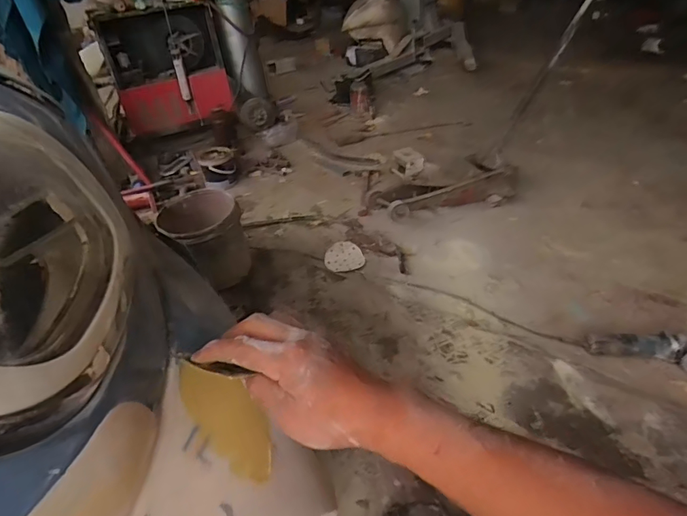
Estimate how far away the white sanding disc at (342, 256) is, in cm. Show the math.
Endpoints: (324, 258), (365, 258)
True size ≈ 15.1 cm
Size in the image = 365 - 324 = 41 px
Focal length ≈ 440 px
Distance = focal length × true size / size in the image = 440 × 15.1 / 41 = 162.0 cm
